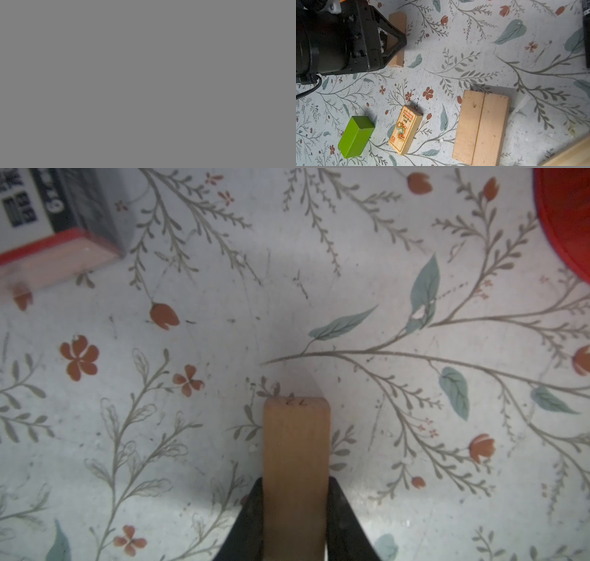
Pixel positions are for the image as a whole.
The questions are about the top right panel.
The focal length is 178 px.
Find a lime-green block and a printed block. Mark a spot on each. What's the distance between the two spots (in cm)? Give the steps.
Lime-green block: at (356, 137), depth ≈ 28.1 cm
Printed block: at (405, 129), depth ≈ 24.4 cm
Difference across the image ≈ 8.5 cm
Depth difference = 28.1 - 24.4 = 3.7 cm
Straight-line distance = √(difference across the image² + depth difference²) = √(8.5² + 3.7²) = 9.3 cm
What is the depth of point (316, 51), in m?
0.157
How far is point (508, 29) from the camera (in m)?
0.194
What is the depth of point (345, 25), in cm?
18.2
